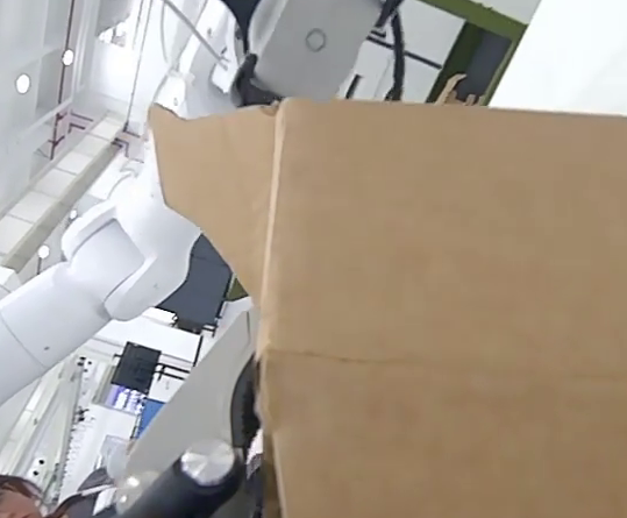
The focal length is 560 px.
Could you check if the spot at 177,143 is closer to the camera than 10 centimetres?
nope
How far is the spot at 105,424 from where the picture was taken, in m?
5.286 metres
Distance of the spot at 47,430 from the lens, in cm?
541.7 centimetres
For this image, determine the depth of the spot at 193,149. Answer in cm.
14.9 centimetres
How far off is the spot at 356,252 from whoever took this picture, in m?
0.081 metres
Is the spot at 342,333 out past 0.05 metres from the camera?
yep
